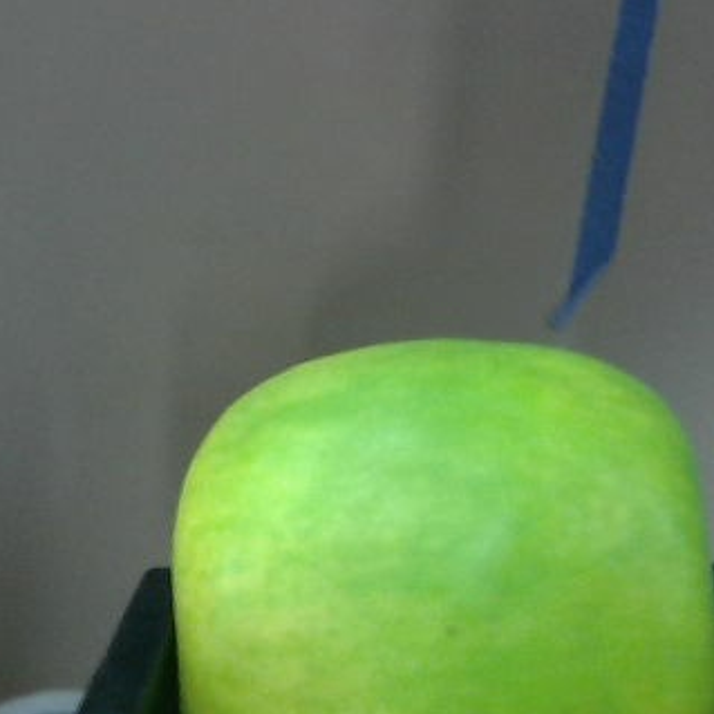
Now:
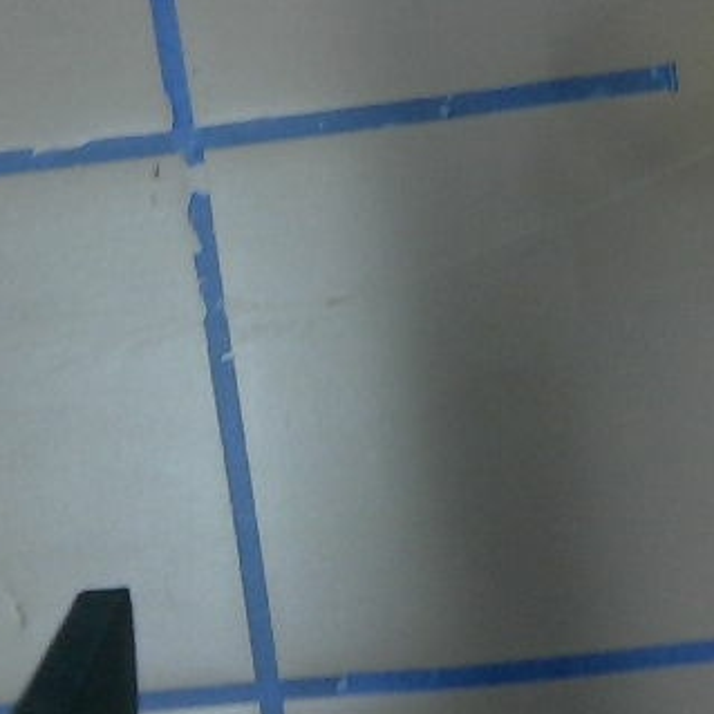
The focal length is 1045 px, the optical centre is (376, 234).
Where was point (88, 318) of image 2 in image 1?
out of view
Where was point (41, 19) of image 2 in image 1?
out of view
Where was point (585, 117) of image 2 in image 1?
out of view
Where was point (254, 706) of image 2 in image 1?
out of view
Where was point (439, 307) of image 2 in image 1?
out of view
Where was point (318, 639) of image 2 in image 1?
out of view
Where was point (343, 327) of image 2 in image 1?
out of view
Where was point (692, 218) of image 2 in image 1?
out of view
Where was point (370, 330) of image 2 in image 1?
out of view
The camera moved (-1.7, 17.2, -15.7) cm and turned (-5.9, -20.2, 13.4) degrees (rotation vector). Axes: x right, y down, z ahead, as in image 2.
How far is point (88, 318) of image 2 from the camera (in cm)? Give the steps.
Same point in image 1: out of view, so can't triangulate
Depth: about 42.6 cm
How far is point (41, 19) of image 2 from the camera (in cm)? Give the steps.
Same point in image 1: out of view, so can't triangulate
Depth: about 40.8 cm
